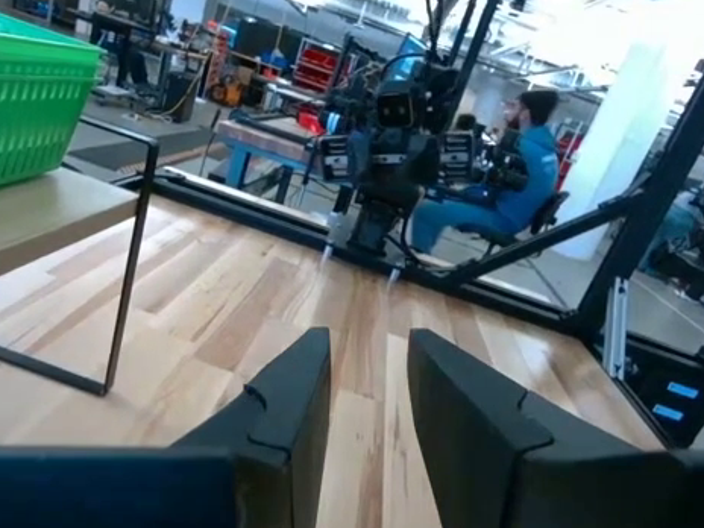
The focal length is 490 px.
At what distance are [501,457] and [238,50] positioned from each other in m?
4.278

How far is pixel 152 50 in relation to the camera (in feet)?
12.149

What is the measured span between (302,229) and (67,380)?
49.3cm

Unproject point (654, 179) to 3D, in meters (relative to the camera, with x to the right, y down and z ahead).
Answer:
(0.433, -0.121, 0.717)

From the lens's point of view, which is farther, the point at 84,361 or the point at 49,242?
the point at 84,361

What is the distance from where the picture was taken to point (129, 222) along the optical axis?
0.624m

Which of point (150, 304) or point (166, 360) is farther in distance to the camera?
point (150, 304)

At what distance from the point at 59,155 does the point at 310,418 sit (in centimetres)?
26.4

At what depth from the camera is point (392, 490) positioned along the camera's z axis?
342 mm

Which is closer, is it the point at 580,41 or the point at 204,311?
the point at 204,311

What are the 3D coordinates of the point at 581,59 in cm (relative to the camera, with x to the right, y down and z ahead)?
(184.6, -164.2, 400.8)

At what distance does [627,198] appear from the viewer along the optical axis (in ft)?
2.408

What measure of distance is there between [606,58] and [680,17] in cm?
54.8

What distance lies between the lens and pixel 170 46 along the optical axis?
3699mm

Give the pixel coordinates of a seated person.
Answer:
(539, 172)

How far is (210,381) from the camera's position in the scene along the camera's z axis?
38.5 centimetres

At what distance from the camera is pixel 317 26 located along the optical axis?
3.771 meters

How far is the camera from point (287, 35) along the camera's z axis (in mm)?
3801
